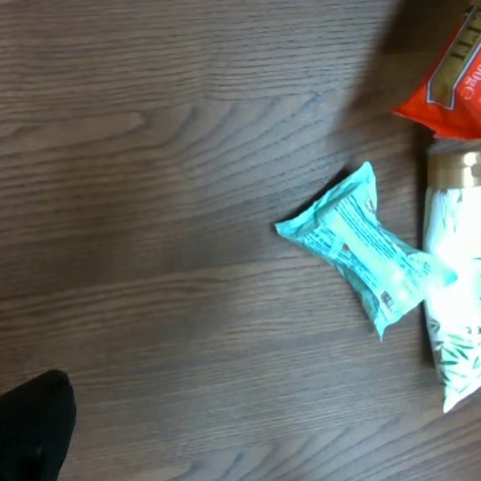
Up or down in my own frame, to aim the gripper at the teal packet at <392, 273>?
down
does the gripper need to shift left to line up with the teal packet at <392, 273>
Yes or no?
no
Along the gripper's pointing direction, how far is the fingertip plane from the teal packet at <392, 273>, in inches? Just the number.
8.4
